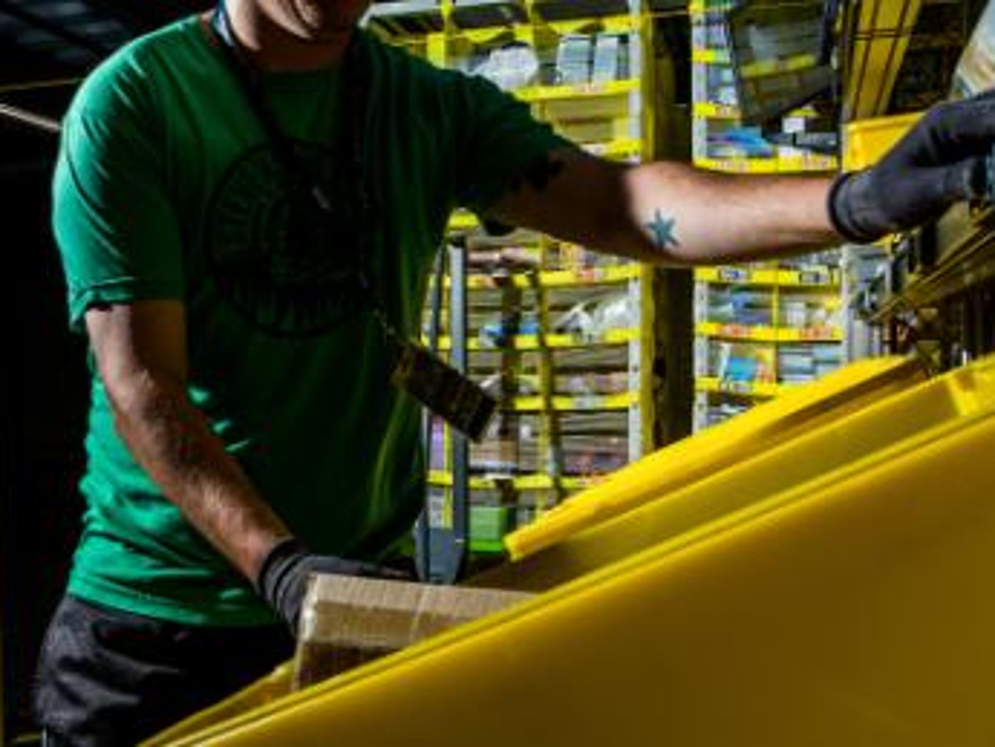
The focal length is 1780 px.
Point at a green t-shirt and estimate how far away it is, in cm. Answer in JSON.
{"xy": [263, 289], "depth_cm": 202.1}
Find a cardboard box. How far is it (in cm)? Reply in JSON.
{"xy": [379, 621], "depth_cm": 139.1}
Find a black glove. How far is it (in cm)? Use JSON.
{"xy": [924, 168], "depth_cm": 161.5}
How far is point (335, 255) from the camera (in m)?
2.061
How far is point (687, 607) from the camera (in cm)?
127.4
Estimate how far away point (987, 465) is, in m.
1.251
